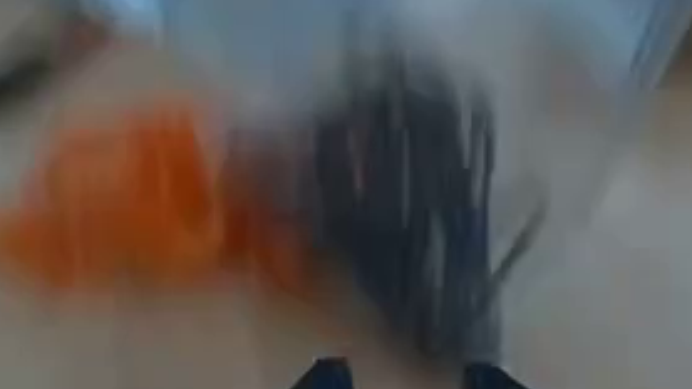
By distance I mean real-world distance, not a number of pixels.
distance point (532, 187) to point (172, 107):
0.165 meters
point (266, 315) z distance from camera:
0.267 meters
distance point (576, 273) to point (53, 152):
0.212 meters
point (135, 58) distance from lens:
0.406 meters
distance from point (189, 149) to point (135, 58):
0.124 meters
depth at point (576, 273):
0.293 meters
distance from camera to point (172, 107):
0.372 meters
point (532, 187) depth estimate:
0.335 meters
